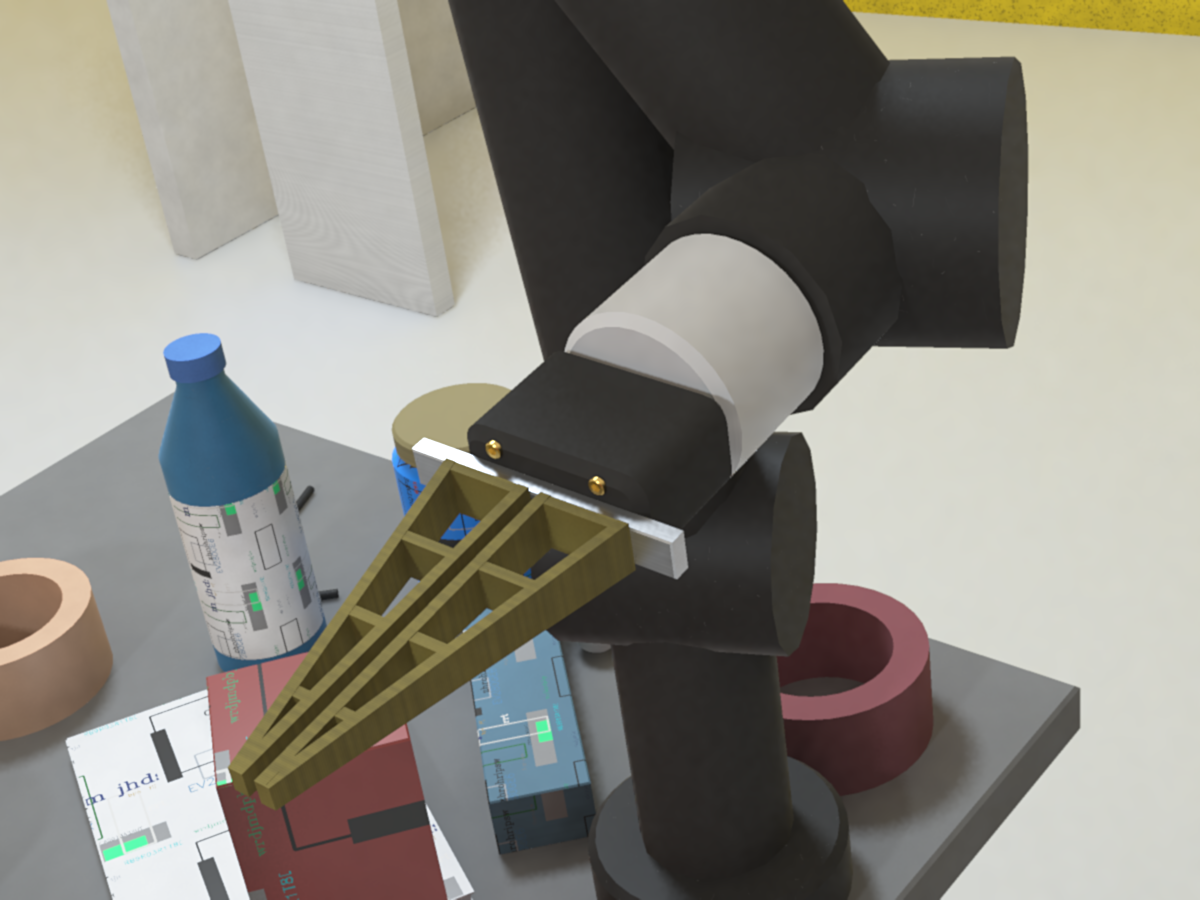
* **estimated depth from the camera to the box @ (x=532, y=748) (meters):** 0.933
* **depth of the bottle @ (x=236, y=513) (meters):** 1.011
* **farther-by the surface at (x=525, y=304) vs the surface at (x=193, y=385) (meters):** 1.901
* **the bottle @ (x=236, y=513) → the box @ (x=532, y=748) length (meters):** 0.208
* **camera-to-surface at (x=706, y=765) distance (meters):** 0.806
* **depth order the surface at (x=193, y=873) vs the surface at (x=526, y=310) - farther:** surface at (x=526, y=310)
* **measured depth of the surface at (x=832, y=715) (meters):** 0.902
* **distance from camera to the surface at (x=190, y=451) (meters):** 0.998
